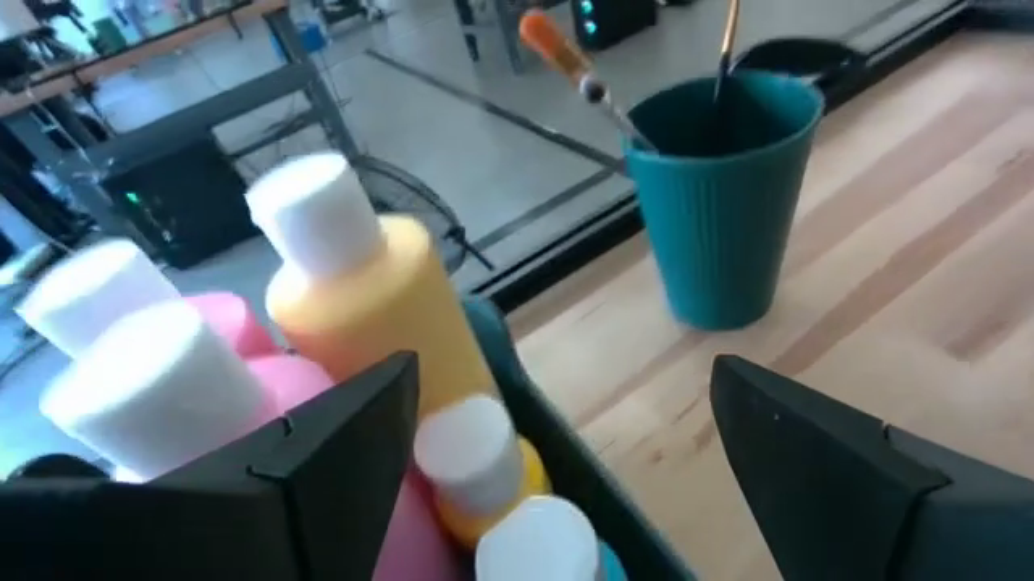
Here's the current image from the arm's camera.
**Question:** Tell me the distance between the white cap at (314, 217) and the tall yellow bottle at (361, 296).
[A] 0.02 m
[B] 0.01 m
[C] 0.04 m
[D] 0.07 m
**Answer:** A

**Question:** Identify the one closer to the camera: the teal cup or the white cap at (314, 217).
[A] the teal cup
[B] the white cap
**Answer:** B

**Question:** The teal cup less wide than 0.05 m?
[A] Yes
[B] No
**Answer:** B

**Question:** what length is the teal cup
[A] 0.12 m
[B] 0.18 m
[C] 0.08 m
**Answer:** A

